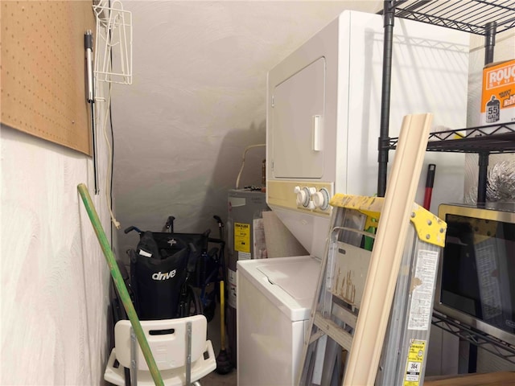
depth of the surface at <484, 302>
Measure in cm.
Its depth is about 218.4 cm.
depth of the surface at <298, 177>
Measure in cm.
Its depth is about 299.7 cm.
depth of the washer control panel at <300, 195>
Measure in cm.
Its depth is about 282.6 cm.
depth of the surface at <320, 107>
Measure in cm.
Its depth is about 270.3 cm.
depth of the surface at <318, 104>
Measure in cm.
Its depth is about 272.5 cm.
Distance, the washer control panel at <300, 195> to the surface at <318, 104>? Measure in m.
They're about 0.530 m apart.
